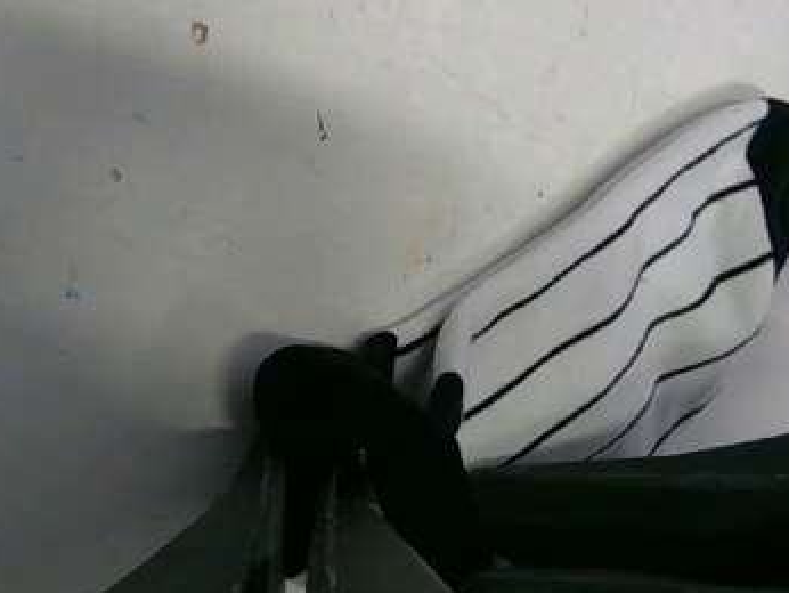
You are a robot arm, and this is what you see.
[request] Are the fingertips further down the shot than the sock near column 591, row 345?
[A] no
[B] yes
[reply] [B]
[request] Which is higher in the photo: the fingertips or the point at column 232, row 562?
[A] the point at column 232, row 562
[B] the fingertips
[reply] [B]
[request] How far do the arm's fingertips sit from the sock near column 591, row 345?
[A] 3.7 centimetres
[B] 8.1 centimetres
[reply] [B]
